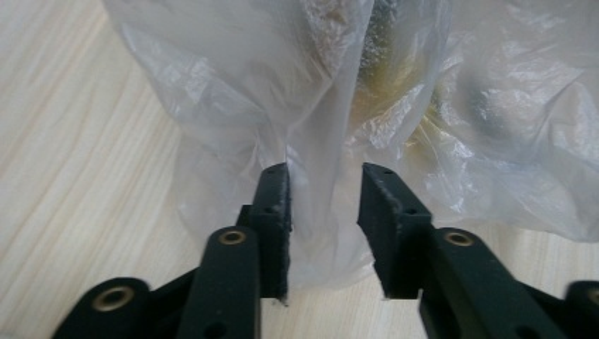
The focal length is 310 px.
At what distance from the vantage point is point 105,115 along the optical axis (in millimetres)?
216

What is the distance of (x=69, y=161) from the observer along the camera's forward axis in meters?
0.205

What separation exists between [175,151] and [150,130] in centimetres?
2.5

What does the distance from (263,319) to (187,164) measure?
10.9 cm

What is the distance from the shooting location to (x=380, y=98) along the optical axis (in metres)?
0.209

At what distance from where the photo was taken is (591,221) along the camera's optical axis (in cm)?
19.0

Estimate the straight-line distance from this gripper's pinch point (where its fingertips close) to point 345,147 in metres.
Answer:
0.094

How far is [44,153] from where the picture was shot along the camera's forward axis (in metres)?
0.207

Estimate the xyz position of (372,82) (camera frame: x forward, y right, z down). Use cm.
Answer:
(21.3, 5.1, -6.1)

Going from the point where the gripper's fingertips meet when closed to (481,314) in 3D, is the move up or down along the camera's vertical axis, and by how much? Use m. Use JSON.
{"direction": "down", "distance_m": 0.016}

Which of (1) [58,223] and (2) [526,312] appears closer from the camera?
(2) [526,312]

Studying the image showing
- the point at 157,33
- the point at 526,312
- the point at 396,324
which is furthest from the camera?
the point at 157,33

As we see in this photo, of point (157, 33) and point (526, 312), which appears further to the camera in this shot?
point (157, 33)

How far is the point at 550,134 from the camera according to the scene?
8.14 inches

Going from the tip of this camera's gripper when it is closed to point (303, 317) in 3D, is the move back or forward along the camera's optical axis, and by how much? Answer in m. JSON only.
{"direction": "forward", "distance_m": 0.064}

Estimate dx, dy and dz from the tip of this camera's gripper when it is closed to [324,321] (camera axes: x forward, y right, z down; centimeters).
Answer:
(6.3, 0.5, 8.0)

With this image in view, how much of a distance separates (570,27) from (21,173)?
1.356ft

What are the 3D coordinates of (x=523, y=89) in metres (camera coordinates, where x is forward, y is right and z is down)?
(0.215, 0.159, -0.057)

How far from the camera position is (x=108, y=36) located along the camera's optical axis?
0.779ft

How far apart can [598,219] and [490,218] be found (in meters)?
0.064

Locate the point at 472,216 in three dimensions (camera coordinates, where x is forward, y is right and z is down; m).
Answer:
(0.193, 0.109, 0.030)

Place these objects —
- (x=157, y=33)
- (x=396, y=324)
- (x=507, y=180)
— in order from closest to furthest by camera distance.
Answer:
(x=396, y=324), (x=507, y=180), (x=157, y=33)

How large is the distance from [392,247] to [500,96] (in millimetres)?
193

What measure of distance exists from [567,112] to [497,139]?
54mm

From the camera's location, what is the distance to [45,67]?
229mm

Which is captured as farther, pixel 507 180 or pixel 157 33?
pixel 157 33

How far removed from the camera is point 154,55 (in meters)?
0.227
